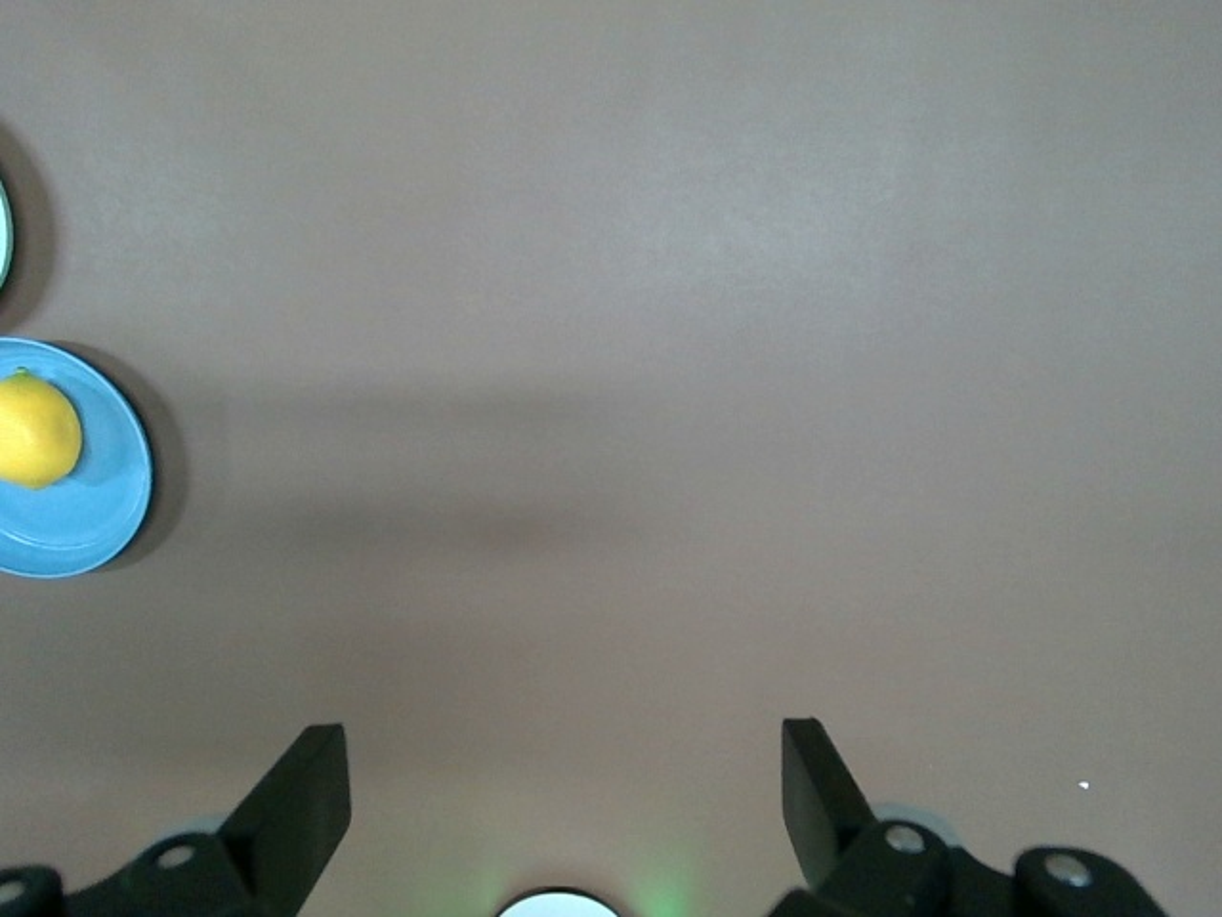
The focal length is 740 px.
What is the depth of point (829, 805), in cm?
11.7
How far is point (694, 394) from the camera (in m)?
0.59
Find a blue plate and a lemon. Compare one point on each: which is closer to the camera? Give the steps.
Blue plate: at (62, 530), depth ≈ 61.9 cm
Lemon: at (41, 425), depth ≈ 55.2 cm
Depths: 55.2 < 61.9
Closer to the camera: lemon
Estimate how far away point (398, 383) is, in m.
0.60
